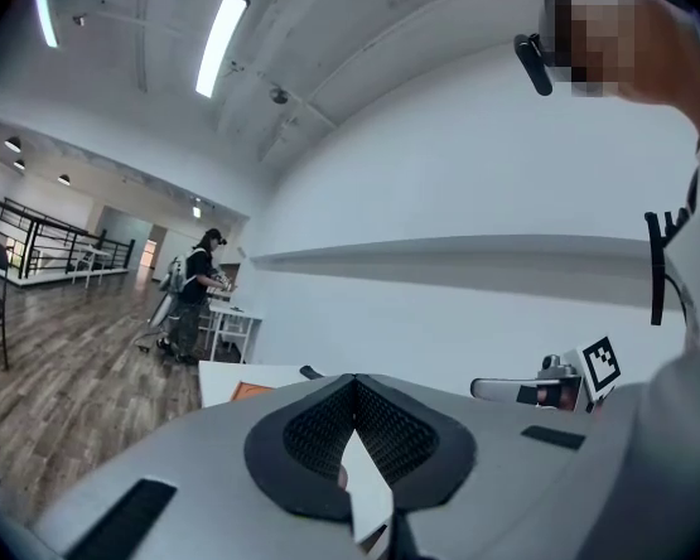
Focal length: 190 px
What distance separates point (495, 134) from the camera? 0.59 m
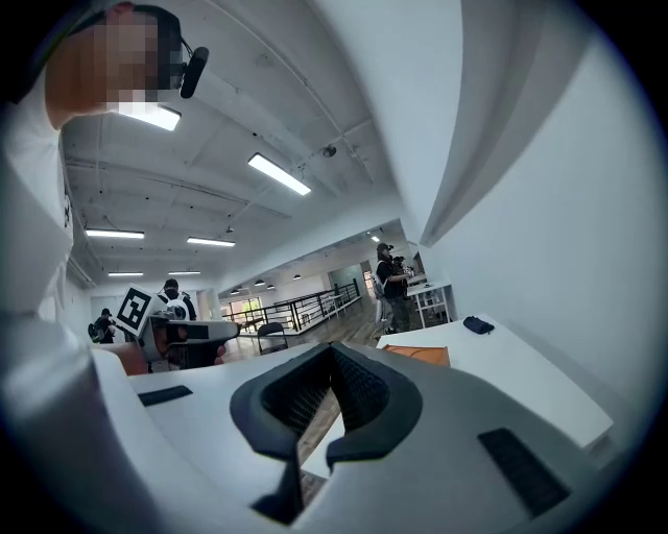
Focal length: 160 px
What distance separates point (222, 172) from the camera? 2.20 m
